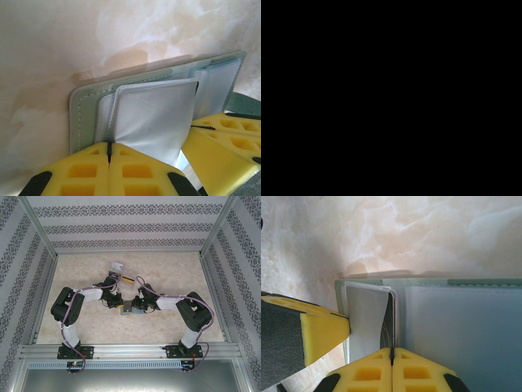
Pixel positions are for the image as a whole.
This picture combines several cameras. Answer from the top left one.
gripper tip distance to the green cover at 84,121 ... 2.7 cm
